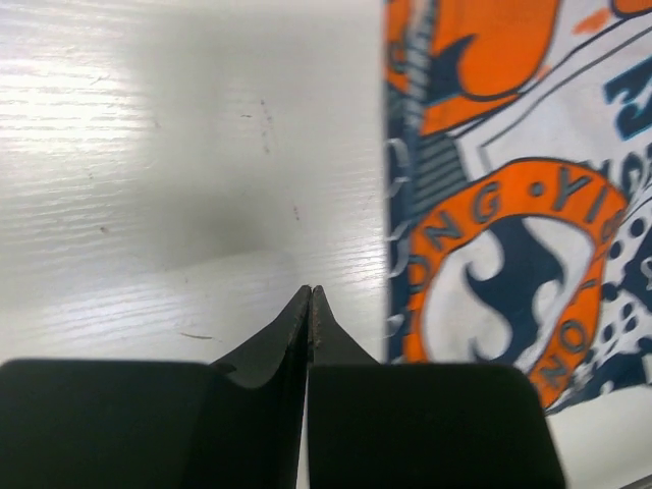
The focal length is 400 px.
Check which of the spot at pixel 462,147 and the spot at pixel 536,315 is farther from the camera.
The spot at pixel 536,315.
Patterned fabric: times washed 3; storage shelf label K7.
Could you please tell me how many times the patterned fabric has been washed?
The patterned fabric has been washed 3 times.
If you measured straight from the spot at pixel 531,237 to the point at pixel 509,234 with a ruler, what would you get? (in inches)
About 0.6 in, straight-line.
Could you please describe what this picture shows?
A dark two-jawed gripper points toward a pale, lightly marked surface, with a patterned piece of fabric in orange, navy and white lying on the right.
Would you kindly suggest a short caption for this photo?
A dark gripper beside a boldly patterned cloth on a pale surface.
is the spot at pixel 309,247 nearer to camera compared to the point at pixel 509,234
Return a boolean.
true
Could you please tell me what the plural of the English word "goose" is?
Geese
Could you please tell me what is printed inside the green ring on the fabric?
The ring is actually orange, and inside it is a dark blue curling shape on white.
